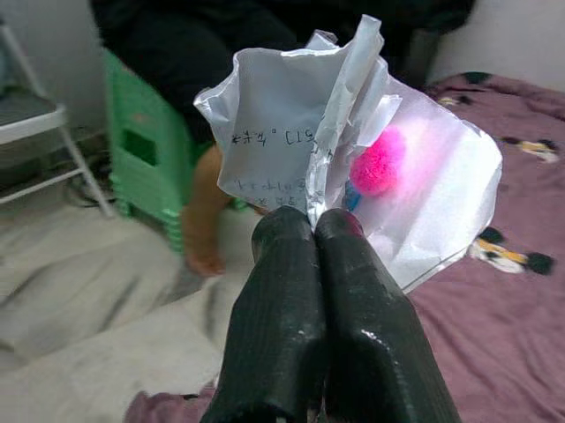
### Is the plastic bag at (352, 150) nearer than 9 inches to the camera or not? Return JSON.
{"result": true}

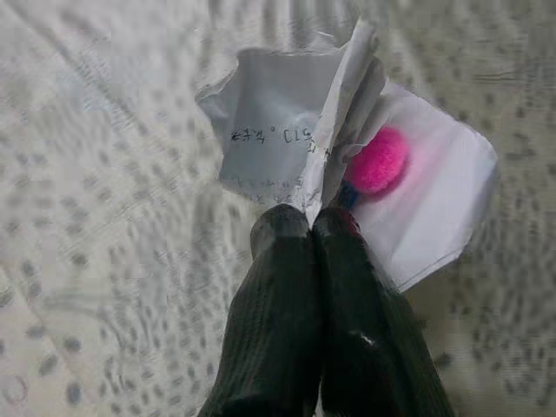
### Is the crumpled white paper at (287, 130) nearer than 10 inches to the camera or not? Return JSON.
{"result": true}

